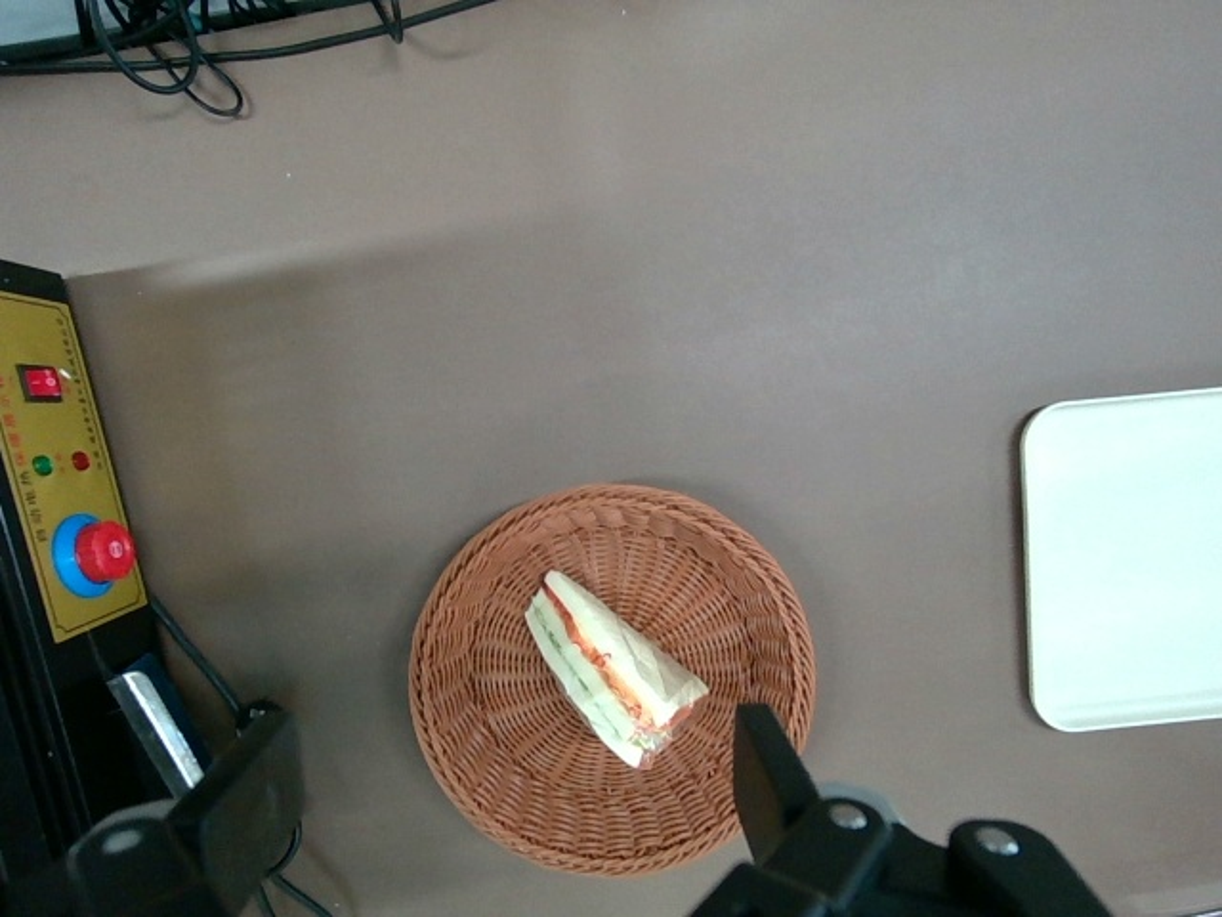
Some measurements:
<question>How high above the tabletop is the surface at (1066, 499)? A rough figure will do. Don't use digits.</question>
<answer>Zero millimetres.</answer>
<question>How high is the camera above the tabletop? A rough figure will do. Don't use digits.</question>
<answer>Five hundred seventy-five millimetres.</answer>
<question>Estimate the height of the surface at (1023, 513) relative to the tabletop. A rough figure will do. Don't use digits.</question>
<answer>Zero millimetres.</answer>
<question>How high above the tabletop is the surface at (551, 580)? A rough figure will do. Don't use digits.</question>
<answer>Twenty-five millimetres.</answer>
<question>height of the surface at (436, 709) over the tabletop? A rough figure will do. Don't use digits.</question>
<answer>Forty-seven millimetres.</answer>
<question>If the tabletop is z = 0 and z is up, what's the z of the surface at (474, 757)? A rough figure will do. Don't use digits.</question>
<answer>Thirty-six millimetres.</answer>
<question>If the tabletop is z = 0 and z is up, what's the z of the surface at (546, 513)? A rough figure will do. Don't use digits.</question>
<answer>Forty-five millimetres.</answer>
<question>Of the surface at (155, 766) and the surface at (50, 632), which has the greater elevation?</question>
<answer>The surface at (50, 632).</answer>
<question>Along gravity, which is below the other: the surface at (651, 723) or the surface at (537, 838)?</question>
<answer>The surface at (537, 838).</answer>
